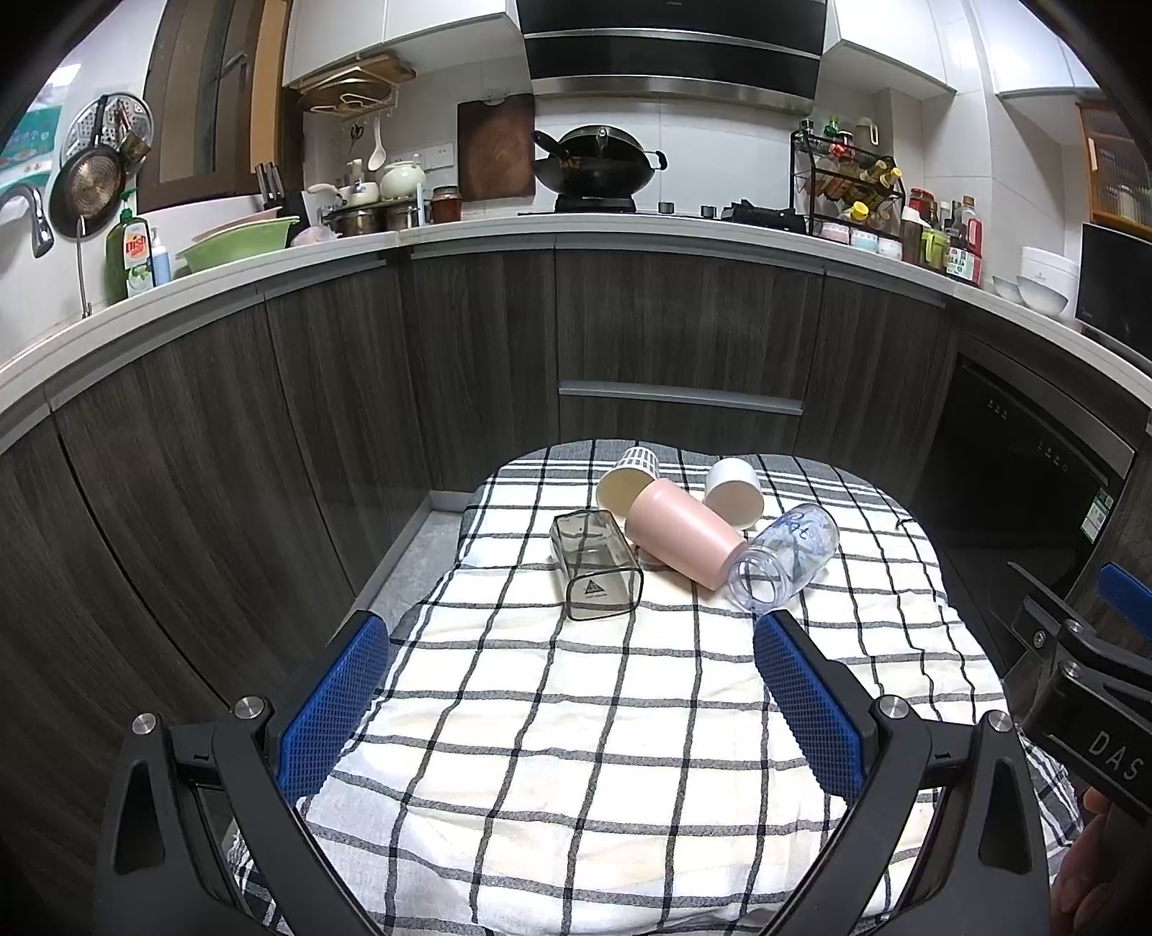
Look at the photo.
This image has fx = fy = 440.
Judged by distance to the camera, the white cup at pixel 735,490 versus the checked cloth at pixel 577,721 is farther.
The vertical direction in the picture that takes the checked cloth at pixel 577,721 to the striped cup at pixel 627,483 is up.
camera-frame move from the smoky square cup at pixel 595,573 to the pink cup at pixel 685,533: 8.6 centimeters to the right, 2.7 centimeters up and 4.6 centimeters forward
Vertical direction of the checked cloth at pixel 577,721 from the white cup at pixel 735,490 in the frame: down
